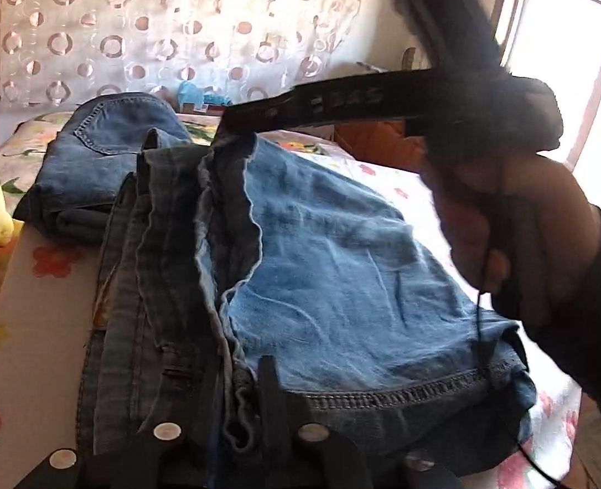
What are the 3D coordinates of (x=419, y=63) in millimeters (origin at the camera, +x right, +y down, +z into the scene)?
(812, -1175, 1915)

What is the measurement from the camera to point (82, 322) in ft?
0.573

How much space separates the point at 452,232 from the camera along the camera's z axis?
0.498 feet

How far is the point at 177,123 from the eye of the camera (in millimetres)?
365

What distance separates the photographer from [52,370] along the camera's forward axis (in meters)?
0.143

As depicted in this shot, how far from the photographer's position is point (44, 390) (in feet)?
0.433

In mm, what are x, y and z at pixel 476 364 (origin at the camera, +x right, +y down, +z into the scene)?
(107, 66, 175)

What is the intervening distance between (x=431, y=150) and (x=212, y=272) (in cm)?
11.2

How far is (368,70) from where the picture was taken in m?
1.996

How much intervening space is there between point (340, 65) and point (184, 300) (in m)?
2.280

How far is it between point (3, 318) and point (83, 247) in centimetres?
8.6

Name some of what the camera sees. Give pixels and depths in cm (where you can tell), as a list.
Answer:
- blue jeans [335,255]
- flowered bed [41,299]: 17.4 cm
- circle-patterned curtain [169,11]: 148.5 cm

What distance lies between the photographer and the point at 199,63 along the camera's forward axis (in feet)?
5.765

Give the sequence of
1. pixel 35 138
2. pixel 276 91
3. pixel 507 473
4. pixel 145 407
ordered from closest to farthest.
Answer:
pixel 145 407, pixel 507 473, pixel 35 138, pixel 276 91

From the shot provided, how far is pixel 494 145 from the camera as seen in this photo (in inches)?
4.73

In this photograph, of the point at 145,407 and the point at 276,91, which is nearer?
the point at 145,407

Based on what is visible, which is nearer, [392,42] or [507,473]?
[507,473]
